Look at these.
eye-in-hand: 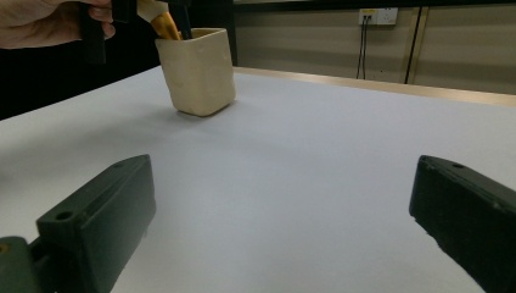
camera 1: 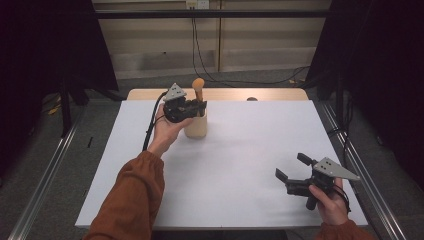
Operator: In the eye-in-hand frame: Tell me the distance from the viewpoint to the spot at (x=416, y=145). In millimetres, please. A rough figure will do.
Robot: 273
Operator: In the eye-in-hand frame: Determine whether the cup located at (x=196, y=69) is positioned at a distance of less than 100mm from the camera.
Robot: No
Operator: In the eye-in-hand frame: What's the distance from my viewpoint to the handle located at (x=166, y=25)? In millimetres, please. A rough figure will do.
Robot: 349
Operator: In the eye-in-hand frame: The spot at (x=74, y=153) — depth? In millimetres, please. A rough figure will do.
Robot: 336
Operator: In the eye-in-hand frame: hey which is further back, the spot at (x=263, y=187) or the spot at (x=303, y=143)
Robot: spot at (x=303, y=143)
